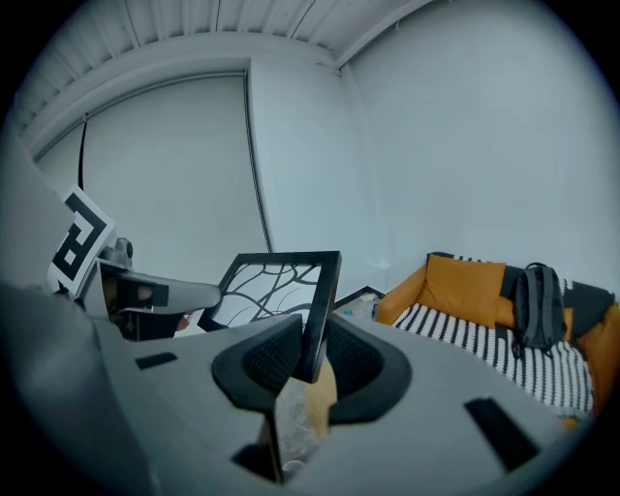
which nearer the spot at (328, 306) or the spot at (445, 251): The spot at (328, 306).
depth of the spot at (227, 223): 1055 mm.
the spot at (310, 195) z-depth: 1185 mm.
